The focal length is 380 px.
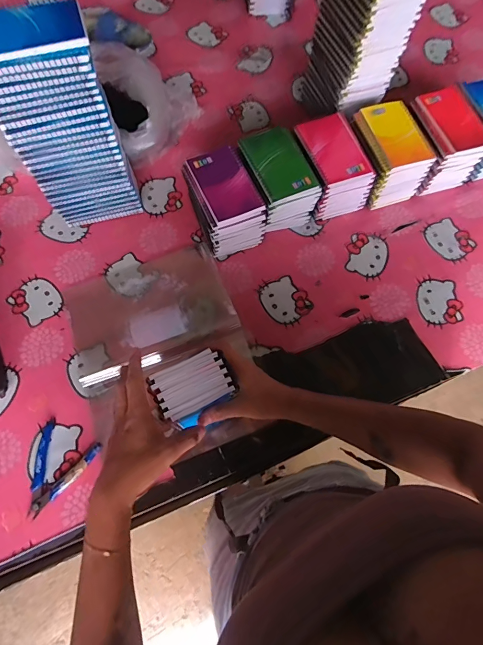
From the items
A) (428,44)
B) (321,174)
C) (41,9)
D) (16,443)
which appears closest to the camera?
(41,9)

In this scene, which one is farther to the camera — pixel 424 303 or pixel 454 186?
pixel 454 186

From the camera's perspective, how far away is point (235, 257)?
65.4cm

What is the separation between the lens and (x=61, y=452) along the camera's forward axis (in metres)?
0.540

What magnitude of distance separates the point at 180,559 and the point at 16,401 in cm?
103.2

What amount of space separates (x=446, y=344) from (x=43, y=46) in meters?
0.676

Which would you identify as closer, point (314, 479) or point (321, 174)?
point (321, 174)

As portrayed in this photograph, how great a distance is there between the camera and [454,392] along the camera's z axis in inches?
62.14

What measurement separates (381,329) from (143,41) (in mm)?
782

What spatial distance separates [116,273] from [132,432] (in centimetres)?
32.3

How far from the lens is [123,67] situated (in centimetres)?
69.4

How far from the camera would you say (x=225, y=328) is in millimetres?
598

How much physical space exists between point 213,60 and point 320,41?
273 millimetres

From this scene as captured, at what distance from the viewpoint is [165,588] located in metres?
1.279

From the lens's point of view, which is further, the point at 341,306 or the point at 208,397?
the point at 341,306

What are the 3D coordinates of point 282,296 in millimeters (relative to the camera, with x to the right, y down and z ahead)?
(69, -43, 630)

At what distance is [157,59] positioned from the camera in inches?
32.84

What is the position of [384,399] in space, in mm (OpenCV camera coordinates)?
(221, 118, 586)

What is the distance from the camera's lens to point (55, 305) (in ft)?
2.032

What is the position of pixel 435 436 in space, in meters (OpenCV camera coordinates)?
(0.215, 0.126, 0.419)

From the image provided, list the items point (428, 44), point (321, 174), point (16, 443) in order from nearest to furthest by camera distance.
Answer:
point (16, 443), point (321, 174), point (428, 44)

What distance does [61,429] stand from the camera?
21.65 inches

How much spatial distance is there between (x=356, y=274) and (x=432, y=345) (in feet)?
0.548
